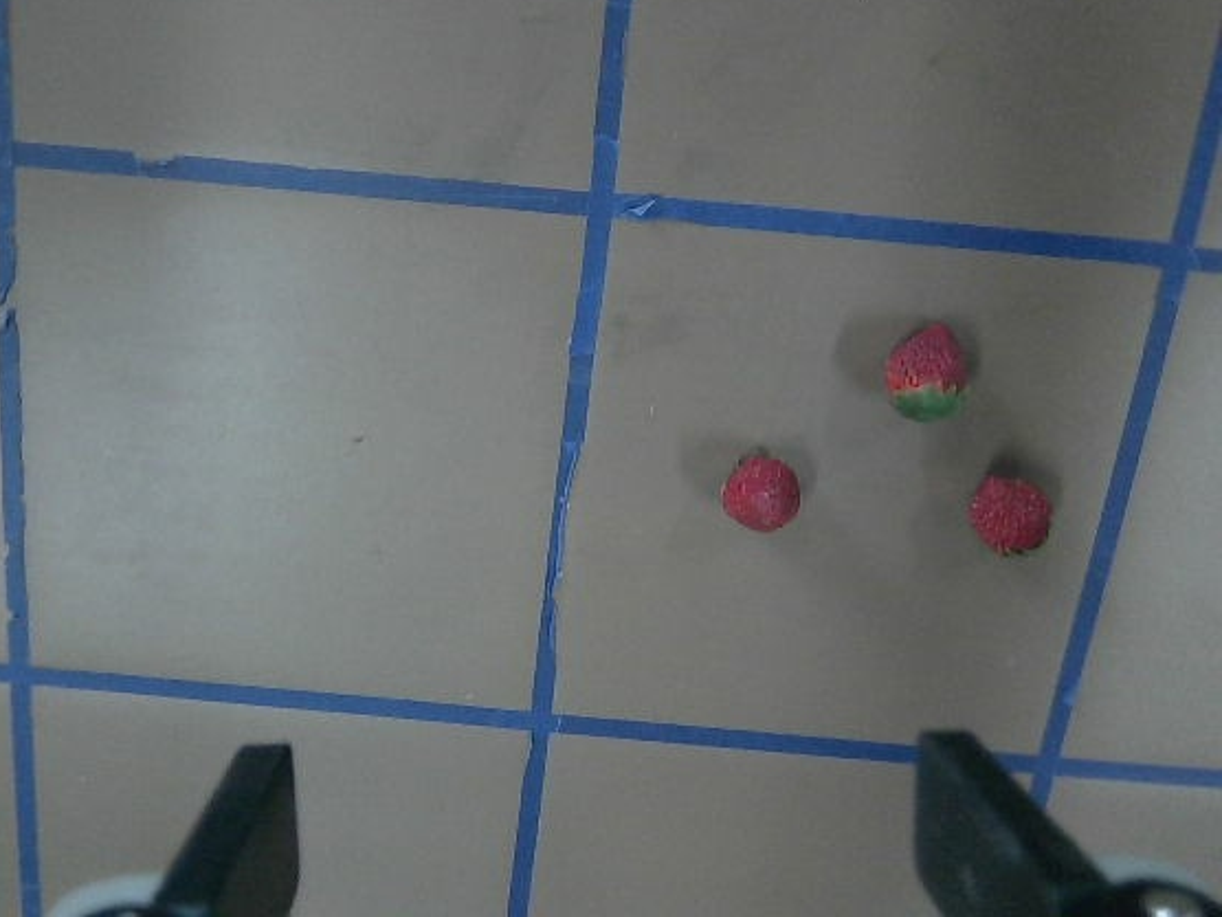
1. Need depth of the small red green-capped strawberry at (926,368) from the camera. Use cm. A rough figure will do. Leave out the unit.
40
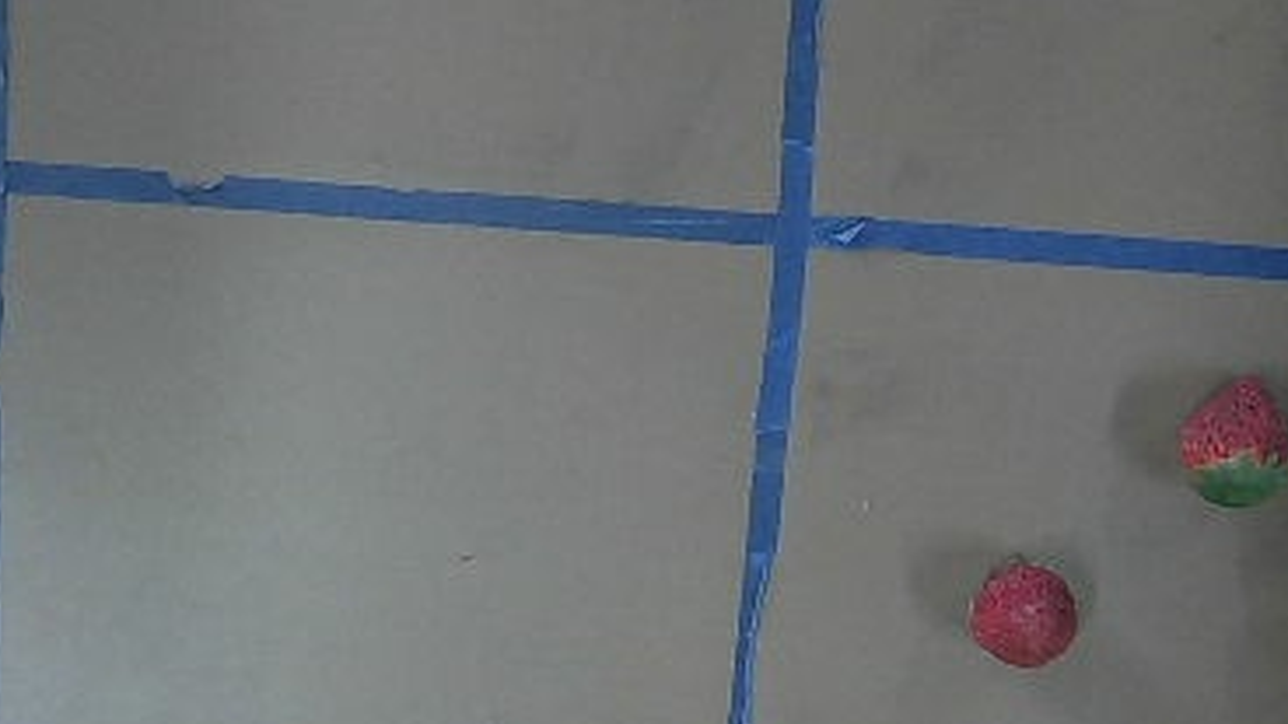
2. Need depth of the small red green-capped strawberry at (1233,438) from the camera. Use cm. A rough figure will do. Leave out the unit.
48
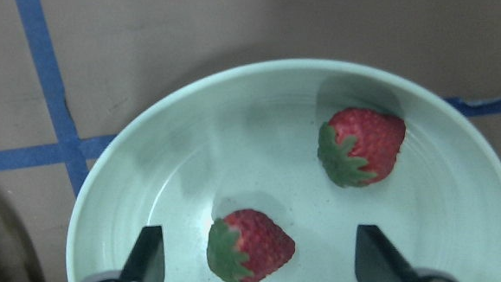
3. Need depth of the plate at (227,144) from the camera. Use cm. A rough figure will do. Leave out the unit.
18
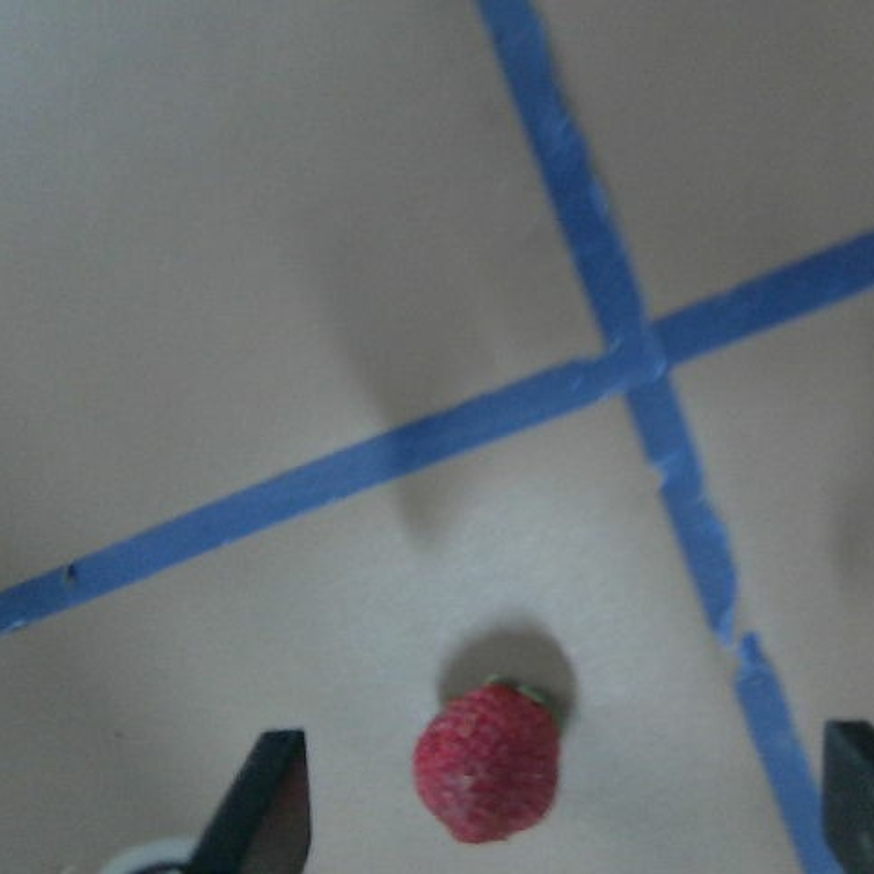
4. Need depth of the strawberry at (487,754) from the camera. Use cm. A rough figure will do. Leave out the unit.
17
